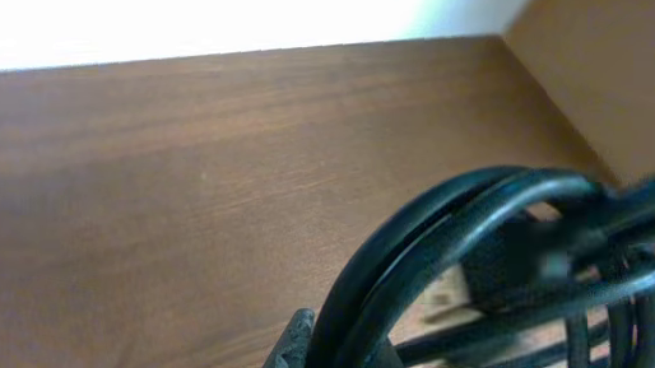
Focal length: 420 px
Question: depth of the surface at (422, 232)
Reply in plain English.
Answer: Around 8.3 centimeters.

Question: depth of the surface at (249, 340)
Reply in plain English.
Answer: Around 41.1 centimeters.

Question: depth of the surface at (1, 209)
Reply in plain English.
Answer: Around 40.7 centimeters.

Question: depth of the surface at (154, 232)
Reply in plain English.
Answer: Around 44.0 centimeters.

